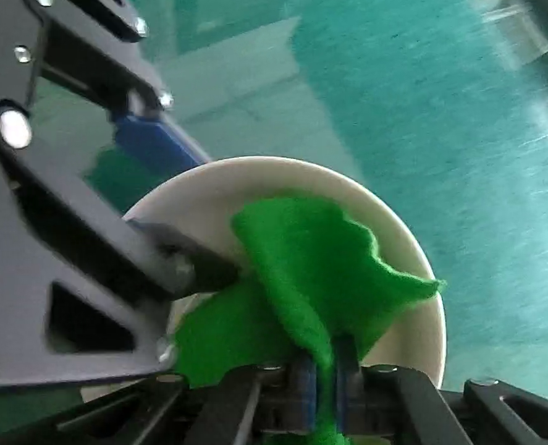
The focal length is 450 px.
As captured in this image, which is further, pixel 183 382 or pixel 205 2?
pixel 205 2

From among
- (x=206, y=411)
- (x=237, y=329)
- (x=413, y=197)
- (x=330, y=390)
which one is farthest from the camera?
(x=413, y=197)

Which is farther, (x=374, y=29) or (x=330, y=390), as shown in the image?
(x=374, y=29)

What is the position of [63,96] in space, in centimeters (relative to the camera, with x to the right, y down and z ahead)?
(-10.0, -5.9, 19.5)

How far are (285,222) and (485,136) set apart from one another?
0.145m

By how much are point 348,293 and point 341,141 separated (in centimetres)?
10.1

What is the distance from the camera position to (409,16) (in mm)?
224

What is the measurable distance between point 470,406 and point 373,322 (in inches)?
1.73

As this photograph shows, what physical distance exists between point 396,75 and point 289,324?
15.3cm

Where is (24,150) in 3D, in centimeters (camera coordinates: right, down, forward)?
(-4.4, -1.3, 7.1)

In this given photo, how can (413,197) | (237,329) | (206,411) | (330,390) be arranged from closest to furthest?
(206,411) < (330,390) < (237,329) < (413,197)

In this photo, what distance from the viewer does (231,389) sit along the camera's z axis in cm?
8.4

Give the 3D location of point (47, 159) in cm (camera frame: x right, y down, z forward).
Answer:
(-4.1, -1.2, 7.6)

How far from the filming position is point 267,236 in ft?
0.397

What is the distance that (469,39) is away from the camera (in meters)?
0.226

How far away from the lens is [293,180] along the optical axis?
0.128m

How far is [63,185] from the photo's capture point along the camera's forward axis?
78mm

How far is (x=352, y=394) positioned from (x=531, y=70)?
22.8 centimetres

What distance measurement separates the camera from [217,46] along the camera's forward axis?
20.8 cm

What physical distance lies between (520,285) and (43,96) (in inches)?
9.77

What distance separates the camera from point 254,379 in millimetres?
89

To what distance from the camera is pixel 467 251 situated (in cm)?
20.2

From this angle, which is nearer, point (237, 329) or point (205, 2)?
point (237, 329)
